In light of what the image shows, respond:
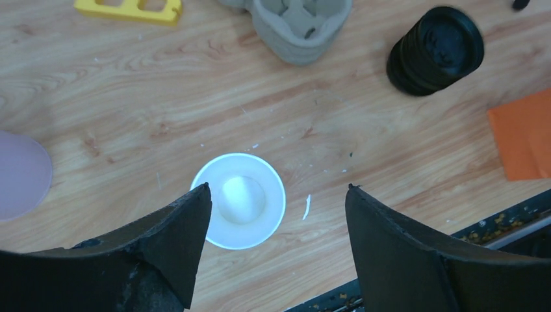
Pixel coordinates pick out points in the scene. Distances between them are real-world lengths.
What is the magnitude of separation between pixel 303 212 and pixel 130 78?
0.292 meters

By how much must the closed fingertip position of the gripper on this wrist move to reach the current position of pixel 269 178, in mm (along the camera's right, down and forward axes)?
(-9, 2, 133)

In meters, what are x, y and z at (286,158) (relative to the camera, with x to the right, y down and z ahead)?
(0.008, -0.001, 0.381)

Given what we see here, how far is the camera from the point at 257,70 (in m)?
0.395

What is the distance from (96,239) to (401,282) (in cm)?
8.9

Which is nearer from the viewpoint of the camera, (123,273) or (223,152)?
(123,273)

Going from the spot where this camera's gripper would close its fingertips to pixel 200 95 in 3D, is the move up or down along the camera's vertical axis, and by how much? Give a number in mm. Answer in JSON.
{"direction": "up", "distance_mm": 104}

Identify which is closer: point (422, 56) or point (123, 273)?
point (123, 273)

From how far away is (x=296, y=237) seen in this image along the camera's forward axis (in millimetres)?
367

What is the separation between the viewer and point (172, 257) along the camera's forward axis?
9.5 centimetres

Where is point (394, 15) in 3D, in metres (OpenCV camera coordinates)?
(0.177, -0.221, 0.431)

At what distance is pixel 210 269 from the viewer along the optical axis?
35.1 centimetres

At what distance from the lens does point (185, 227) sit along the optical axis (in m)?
0.107

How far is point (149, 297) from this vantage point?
7.8 cm

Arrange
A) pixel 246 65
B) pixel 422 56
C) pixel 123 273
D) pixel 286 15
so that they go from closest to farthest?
1. pixel 123 273
2. pixel 422 56
3. pixel 286 15
4. pixel 246 65

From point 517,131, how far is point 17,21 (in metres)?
0.688

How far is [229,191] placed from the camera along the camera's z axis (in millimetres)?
362

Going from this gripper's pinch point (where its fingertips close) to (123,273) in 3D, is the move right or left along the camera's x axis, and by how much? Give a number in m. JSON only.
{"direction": "left", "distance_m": 0.035}

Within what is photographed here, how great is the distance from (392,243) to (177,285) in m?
0.076

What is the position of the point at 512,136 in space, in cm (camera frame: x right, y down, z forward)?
(32.5, -3.1, 38.9)

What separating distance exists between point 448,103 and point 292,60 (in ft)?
0.817

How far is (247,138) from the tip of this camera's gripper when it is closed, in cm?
23.8

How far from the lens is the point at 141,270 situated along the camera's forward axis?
0.073 m

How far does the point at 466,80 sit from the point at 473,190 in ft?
0.556

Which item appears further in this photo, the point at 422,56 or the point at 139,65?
the point at 139,65

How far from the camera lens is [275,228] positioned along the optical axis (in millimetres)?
256

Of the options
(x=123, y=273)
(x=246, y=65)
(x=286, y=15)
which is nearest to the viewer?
(x=123, y=273)
